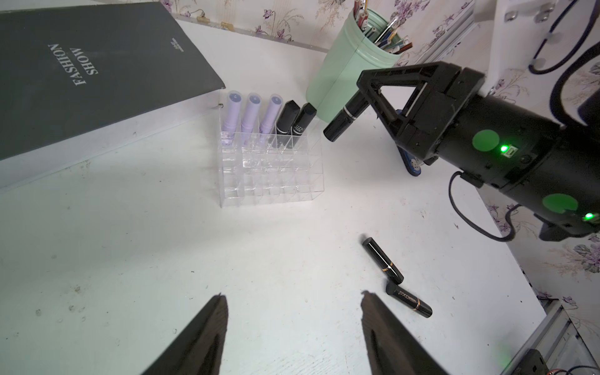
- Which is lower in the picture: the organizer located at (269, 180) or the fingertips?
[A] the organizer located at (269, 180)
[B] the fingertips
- B
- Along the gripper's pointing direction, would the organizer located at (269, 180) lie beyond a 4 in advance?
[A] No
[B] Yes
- B
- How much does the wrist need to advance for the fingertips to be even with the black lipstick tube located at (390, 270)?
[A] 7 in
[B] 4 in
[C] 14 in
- A
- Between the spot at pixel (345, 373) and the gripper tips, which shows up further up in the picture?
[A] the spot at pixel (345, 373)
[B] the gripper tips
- B
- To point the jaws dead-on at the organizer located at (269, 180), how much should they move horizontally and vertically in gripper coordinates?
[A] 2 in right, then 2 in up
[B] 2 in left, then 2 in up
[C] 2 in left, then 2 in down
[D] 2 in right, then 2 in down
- C
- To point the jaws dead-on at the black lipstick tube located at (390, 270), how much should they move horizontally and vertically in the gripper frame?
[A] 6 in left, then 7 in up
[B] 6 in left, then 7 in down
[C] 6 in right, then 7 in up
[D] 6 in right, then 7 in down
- D
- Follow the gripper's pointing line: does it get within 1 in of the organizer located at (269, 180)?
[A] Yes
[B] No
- B
